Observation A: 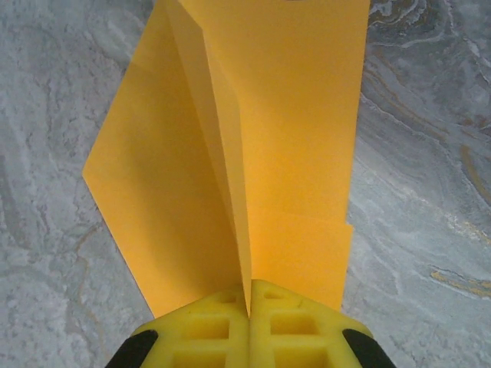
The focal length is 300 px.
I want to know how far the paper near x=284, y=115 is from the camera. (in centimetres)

11.6

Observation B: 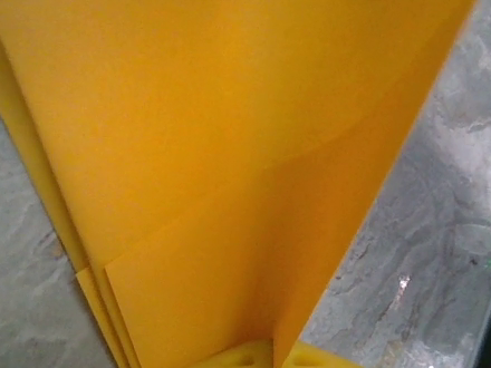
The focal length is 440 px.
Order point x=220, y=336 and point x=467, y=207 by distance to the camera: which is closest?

point x=220, y=336

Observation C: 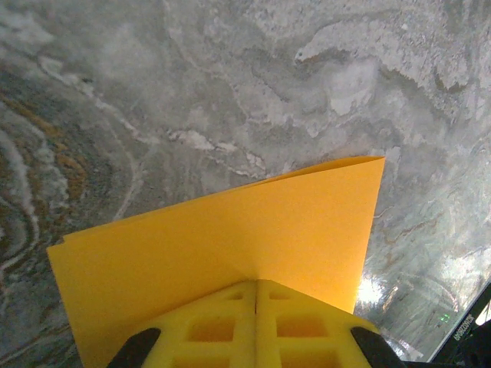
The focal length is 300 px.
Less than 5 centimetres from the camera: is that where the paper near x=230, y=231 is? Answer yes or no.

no

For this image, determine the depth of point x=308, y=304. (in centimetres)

7.3

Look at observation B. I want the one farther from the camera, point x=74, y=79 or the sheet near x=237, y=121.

sheet near x=237, y=121

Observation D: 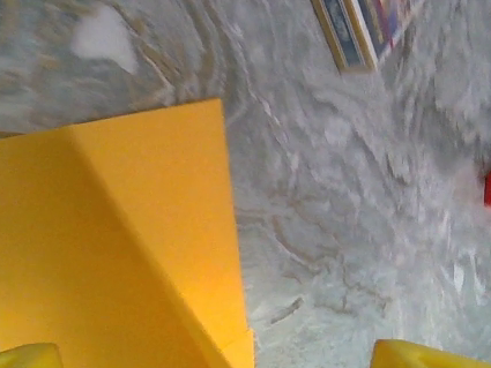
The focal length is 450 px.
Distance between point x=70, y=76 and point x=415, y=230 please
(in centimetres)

26.0

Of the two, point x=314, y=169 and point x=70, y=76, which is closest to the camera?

point x=70, y=76

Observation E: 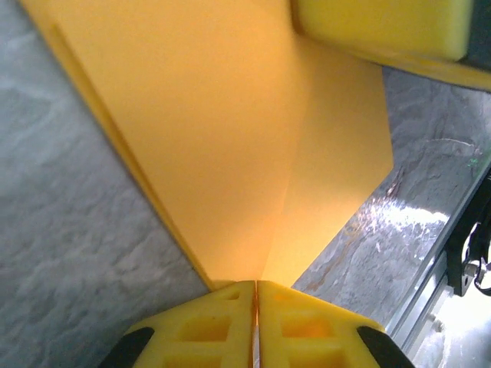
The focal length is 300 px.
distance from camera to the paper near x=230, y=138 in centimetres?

7.7

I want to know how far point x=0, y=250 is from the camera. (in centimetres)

5.1

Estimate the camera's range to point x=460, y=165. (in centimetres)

20.1

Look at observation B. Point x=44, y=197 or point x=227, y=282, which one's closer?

point x=44, y=197

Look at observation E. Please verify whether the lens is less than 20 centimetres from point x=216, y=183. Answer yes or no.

yes

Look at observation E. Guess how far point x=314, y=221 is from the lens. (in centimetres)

10.8

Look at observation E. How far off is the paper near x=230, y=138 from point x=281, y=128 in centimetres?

1.8

